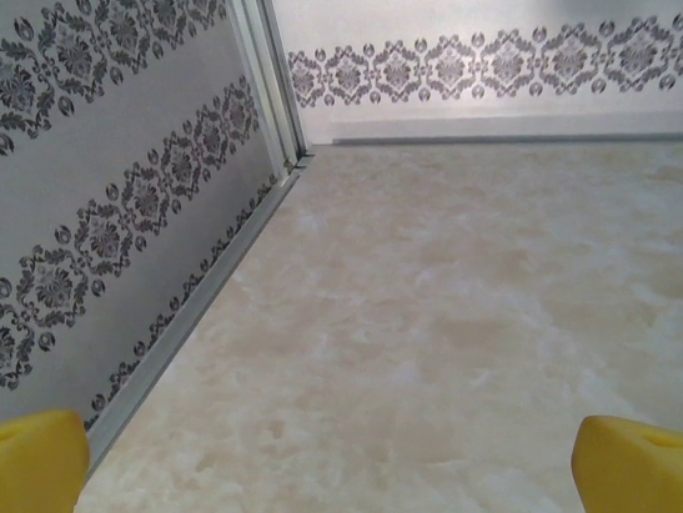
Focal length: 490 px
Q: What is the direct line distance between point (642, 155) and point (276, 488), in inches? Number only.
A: 17.5
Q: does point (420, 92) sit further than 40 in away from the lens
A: no
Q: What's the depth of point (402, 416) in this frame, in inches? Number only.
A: 12.1
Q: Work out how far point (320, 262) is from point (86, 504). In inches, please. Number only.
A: 9.8
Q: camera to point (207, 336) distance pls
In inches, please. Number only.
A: 15.5
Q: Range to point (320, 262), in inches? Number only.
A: 17.4
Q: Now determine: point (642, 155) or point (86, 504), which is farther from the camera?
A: point (642, 155)
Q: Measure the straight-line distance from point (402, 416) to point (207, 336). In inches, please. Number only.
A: 6.8
